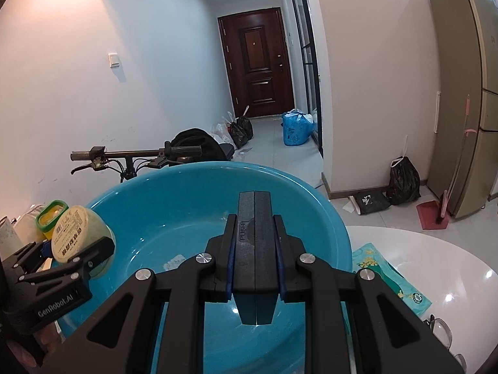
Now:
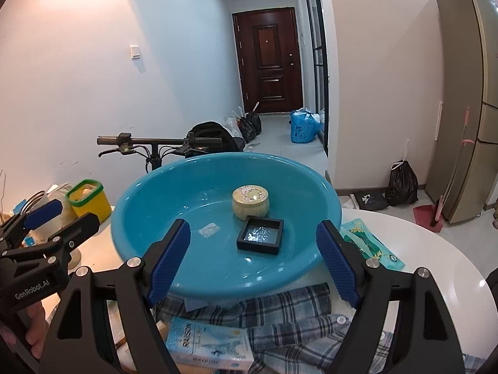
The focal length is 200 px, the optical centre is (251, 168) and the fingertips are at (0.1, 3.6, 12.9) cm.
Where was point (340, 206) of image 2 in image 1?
[345, 229]
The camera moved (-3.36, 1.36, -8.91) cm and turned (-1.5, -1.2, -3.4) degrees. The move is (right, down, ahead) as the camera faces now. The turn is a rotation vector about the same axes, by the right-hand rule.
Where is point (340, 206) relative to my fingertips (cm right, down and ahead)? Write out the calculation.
Match in image 1: (345, 229)
Lens distortion: too large to triangulate
Estimated depth ≈ 24.8 cm
Right of the camera ≈ 12.0 cm
Down from the camera ≈ 5.1 cm
From the fingertips = (right, down, depth) − fingertips = (12.0, 5.1, 24.8) − (0.1, 3.6, 12.9) = (11.9, 1.5, 11.9) cm
Between the fingers? no
